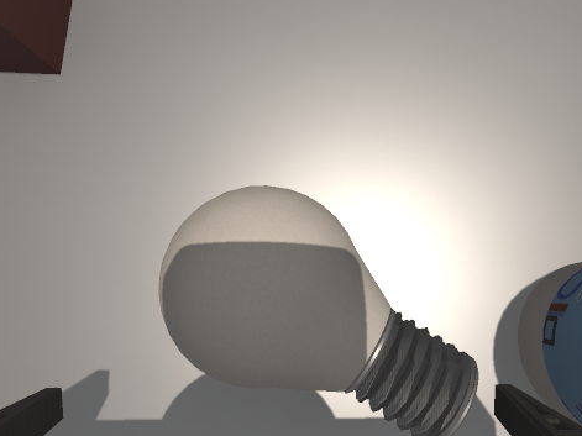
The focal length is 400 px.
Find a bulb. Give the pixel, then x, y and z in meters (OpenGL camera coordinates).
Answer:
(303, 313), at (0.003, -0.020, -0.083)

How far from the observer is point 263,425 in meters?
0.126

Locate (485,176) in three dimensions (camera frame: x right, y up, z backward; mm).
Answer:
(69, 15, -135)

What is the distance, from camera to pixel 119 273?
0.138 m

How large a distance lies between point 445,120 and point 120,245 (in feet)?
0.402

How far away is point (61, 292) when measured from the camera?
0.454 ft

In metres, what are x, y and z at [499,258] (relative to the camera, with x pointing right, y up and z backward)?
(0.071, -0.014, -0.130)

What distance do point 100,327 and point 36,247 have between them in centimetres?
3.6

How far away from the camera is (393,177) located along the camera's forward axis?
0.451 feet

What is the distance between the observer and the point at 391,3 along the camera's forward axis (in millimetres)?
150

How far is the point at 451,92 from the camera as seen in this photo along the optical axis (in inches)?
5.58

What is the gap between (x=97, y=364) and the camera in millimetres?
133

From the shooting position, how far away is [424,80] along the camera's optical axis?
14.3cm

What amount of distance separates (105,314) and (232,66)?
0.098 meters
